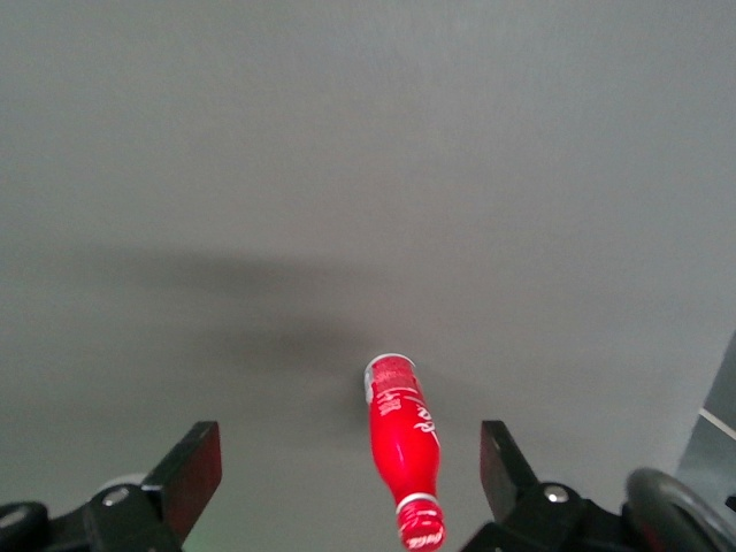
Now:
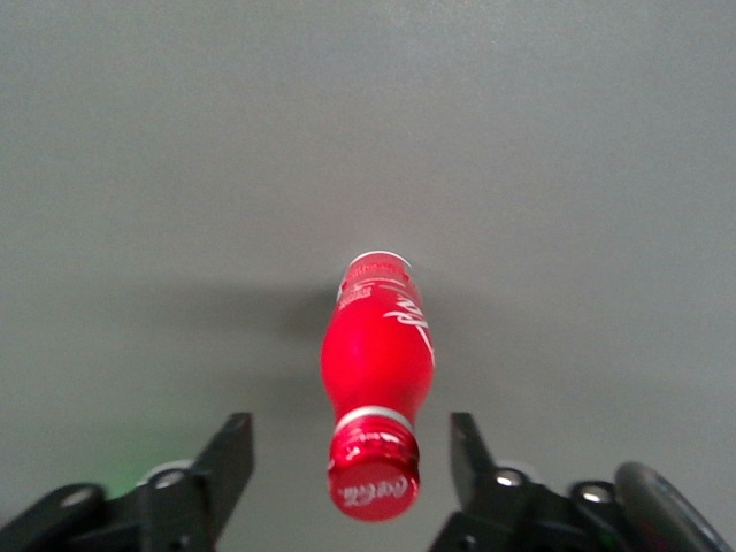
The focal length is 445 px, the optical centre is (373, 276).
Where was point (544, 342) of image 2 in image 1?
[493, 414]
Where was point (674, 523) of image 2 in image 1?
on the gripper
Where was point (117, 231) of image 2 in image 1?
[200, 341]
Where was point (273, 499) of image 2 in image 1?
[296, 522]
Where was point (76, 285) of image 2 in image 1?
[164, 377]
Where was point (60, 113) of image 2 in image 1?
[167, 263]
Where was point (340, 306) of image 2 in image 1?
[377, 421]
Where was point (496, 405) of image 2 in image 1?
[459, 455]
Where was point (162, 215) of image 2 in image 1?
[234, 331]
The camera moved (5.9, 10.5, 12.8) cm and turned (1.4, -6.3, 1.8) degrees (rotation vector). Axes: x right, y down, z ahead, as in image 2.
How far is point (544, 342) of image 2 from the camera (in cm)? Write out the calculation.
Same point in image 1: (493, 414)
Lens distortion: small
Corrected for the turn = (493, 414) rotated by (-1.4, 6.3, -1.8) degrees = (553, 427)
Disparity in y = 427 - 342 = 85 px
Pixels from centre = 427 - 276 = 151 px
Depth = (focal length * move down - pixels from centre * move ahead) / disparity = (445 * 10.5 - 151 * 12.8) / 85 = (4672.5 - 1932.8) / 85 = 2739.7 / 85 = 32.2 cm
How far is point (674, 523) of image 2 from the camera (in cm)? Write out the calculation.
Same point in image 1: it moves with the camera, so can't triangulate
Depth ≈ 9.2 cm
